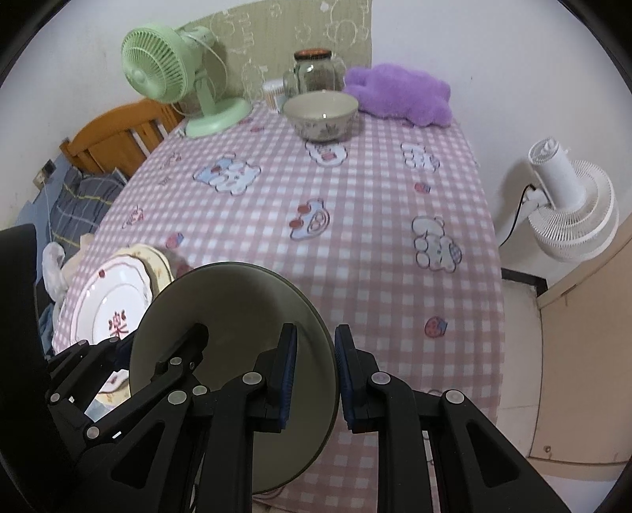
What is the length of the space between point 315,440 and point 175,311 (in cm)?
10.5

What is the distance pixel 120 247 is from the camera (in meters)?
0.323

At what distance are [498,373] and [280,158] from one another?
0.429 meters

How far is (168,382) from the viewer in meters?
0.083

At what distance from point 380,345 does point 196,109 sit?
76.7 cm

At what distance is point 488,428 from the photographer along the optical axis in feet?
0.150

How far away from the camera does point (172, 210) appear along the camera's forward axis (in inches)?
13.46

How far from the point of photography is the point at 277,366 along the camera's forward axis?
0.081m

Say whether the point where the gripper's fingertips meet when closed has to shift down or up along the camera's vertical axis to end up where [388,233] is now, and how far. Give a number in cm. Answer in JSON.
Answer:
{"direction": "up", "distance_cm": 8.1}

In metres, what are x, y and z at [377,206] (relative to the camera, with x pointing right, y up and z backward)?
(0.083, 0.084, -0.302)

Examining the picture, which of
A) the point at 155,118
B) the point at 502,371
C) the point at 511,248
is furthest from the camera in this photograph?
the point at 511,248

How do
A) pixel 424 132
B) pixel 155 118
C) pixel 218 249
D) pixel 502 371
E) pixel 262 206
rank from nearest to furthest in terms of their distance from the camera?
pixel 502 371 < pixel 218 249 < pixel 262 206 < pixel 424 132 < pixel 155 118

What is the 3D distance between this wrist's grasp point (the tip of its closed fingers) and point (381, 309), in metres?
0.130

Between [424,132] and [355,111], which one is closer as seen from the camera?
[355,111]

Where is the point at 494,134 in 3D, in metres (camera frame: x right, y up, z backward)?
(0.459, 0.345, -0.416)

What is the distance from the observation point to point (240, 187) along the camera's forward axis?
0.343 meters

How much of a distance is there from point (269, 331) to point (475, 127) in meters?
0.647

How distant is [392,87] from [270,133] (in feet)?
0.843

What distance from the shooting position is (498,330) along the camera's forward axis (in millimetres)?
211

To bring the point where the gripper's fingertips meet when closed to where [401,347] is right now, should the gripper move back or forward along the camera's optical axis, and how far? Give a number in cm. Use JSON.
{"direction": "forward", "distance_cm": 9.1}

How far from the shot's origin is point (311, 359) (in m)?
0.106

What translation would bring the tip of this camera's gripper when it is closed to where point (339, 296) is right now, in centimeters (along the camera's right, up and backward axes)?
(2.5, 0.9, -12.1)

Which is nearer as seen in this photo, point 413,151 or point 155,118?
point 413,151

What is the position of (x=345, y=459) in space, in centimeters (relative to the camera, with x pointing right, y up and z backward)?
(2.9, -17.5, -17.4)

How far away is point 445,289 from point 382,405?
8.45 inches

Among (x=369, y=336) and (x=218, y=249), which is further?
(x=218, y=249)

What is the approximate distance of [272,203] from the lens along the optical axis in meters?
0.320
